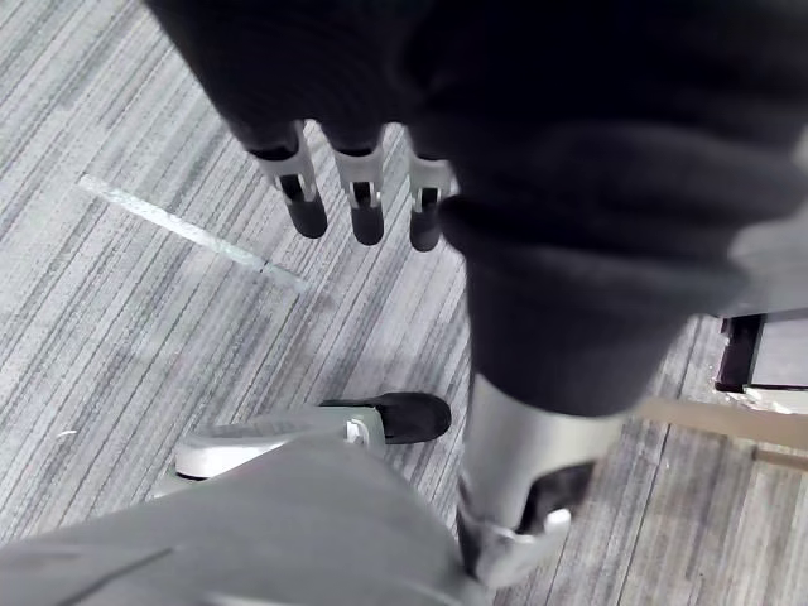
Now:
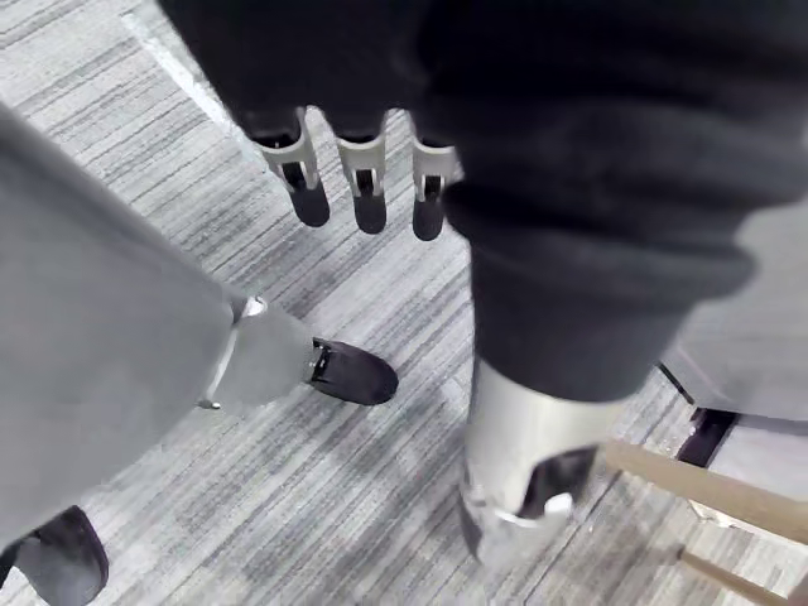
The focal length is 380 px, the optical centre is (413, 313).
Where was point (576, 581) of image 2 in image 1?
[672, 516]
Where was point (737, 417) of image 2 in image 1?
[763, 316]
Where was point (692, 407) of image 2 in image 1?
[719, 320]
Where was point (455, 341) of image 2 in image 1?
hidden
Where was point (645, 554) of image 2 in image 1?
[724, 468]
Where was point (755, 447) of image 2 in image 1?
[789, 339]
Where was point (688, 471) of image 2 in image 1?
[738, 409]
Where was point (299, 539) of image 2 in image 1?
hidden
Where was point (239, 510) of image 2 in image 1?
hidden
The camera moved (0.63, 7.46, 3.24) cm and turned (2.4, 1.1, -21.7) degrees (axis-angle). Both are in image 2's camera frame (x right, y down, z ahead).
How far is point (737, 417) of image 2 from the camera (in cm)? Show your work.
In image 1: (763, 316)
Lens distortion: small
Without the rotation = (763, 316) rotated by (-2.4, -1.1, 21.7) degrees = (724, 458)
Shift in y = 458 − 417 = 41 px
Pixels from centre = 458 − 313 = 145 px
Depth = (focal length × move down − pixels from centre × move ahead) / shift = (380 × 7.46 − 145 × 3.24) / 41 = (2834.8 − 469.8) / 41 = 2365 / 41 = 57.7 cm
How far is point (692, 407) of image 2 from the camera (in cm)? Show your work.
In image 1: (719, 320)
Lens distortion: small
Without the rotation = (719, 320) rotated by (-2.4, -1.1, 21.7) degrees = (683, 446)
Shift in y = 446 − 407 = 39 px
Pixels from centre = 446 − 313 = 133 px
Depth = (focal length × move down − pixels from centre × move ahead) / shift = (380 × 7.46 − 133 × 3.24) / 39 = (2834.8 − 430.92) / 39 = 2403.88 / 39 = 61.6 cm
